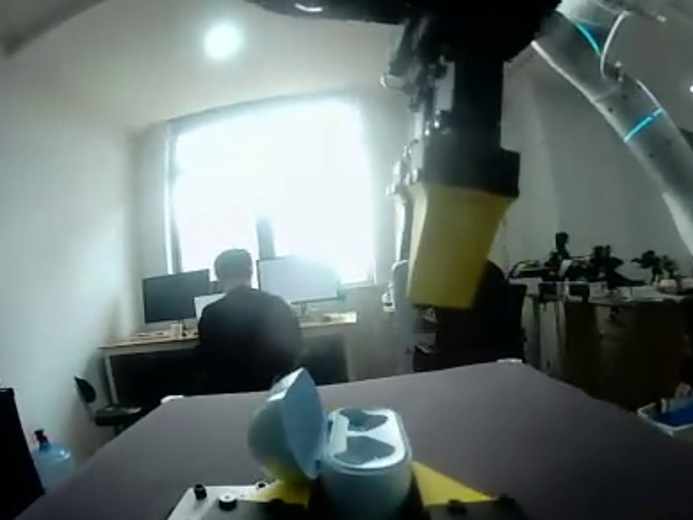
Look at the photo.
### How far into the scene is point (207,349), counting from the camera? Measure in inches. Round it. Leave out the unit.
66

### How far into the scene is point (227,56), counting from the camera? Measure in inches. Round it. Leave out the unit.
84

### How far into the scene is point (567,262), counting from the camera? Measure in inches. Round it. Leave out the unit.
68

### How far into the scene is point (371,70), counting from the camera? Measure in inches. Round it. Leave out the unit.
101

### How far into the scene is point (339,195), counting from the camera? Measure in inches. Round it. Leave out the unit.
109

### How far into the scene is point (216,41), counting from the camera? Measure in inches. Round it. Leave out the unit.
77

